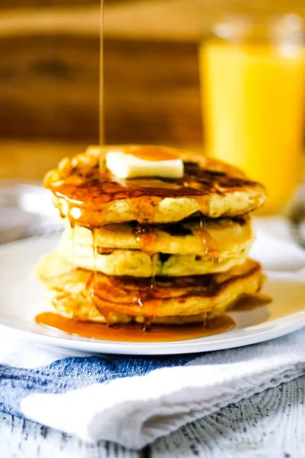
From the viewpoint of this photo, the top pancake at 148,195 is 47.0cm away.
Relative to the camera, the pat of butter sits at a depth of 50.0cm.
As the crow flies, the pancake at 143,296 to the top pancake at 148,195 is 4.8cm.
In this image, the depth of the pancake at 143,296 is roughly 47.7cm.
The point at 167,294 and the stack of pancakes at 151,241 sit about 2.7cm from each other.
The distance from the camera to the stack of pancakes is 47.2cm.
